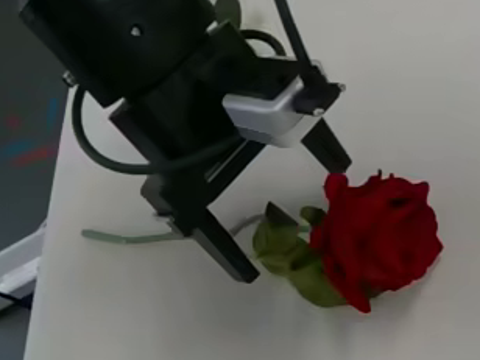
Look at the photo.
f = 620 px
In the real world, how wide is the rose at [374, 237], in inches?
3.2 in
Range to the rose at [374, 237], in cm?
35.2 cm
